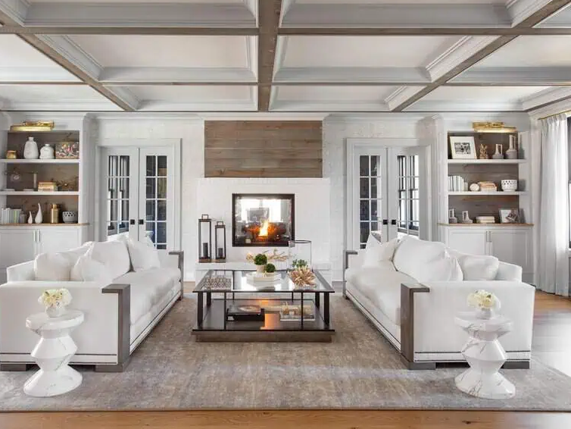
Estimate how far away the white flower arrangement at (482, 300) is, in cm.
305.7
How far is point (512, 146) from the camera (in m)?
6.984
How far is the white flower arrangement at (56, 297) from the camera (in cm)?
306.1
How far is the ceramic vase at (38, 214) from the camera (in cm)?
685.9
